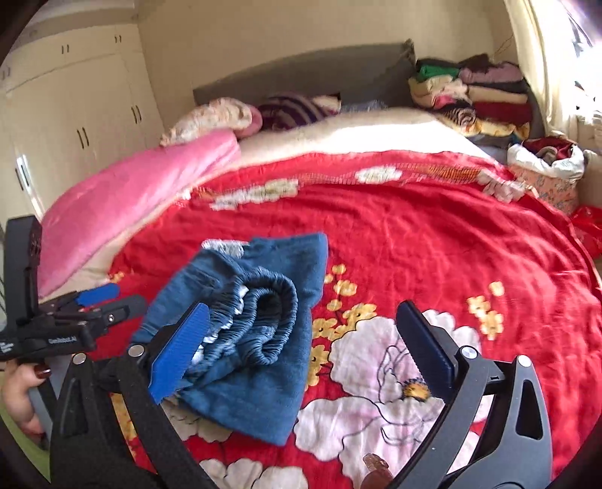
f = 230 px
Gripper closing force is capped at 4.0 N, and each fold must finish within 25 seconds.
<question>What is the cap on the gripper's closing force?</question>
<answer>4.0 N</answer>
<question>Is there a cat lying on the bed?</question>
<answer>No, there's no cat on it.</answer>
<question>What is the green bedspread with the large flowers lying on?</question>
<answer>The bedspread is red, and it's on the bed.</answer>
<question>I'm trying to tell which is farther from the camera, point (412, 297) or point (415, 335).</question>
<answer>point (412, 297)</answer>
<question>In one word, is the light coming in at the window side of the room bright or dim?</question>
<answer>Bright</answer>
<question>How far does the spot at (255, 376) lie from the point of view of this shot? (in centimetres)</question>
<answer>16.3</answer>
